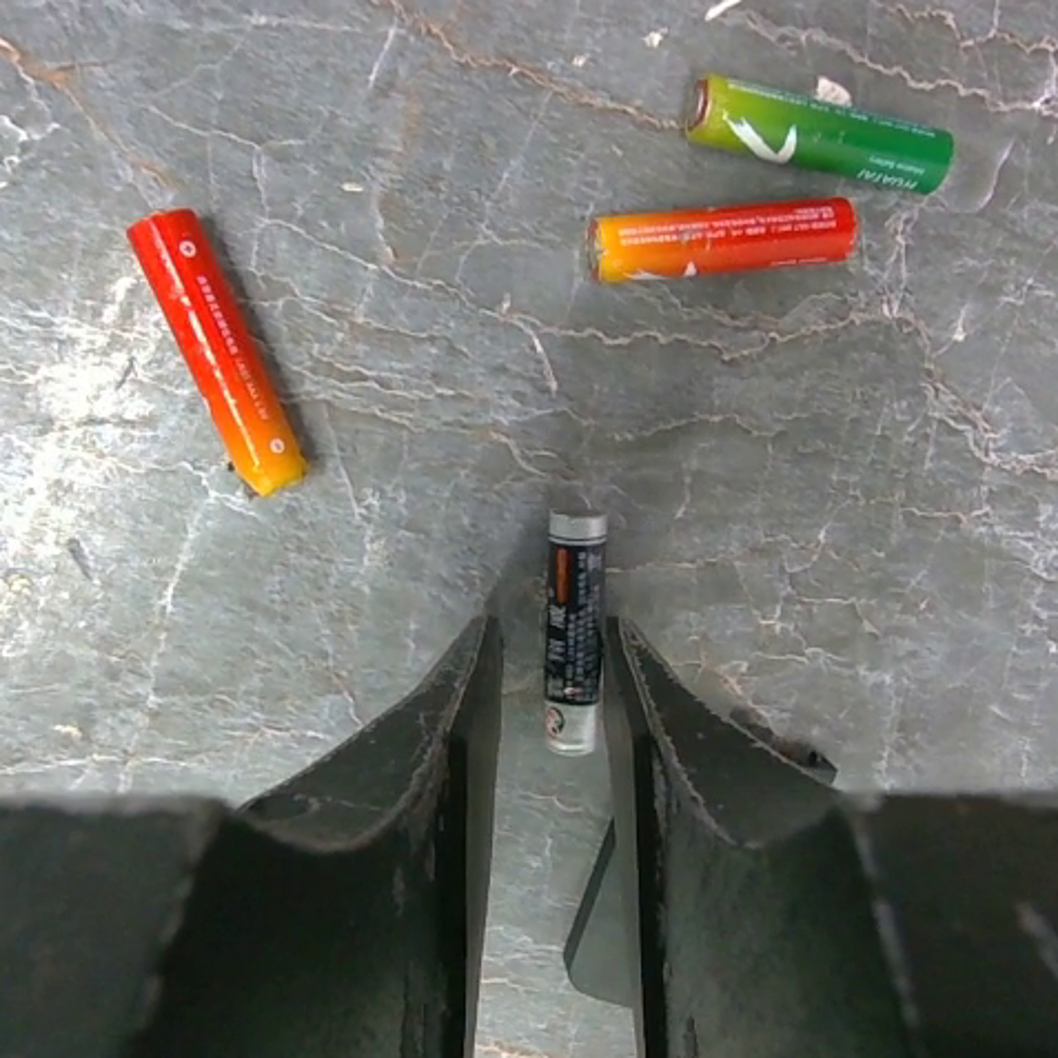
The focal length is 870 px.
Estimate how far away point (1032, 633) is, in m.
0.171
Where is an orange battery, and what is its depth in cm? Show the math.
Pixel: (174, 249)
Edge pixels: (156, 213), (282, 487)
Size in the image = √((282 − 156)² + (487 − 213)²) = 302 px
Actual size ≈ 4.3 cm
Depth = focal length × actual size ÷ size in the image = 870 × 4.3 ÷ 302 = 12.4 cm
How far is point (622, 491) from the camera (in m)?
0.152
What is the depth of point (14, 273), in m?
0.130
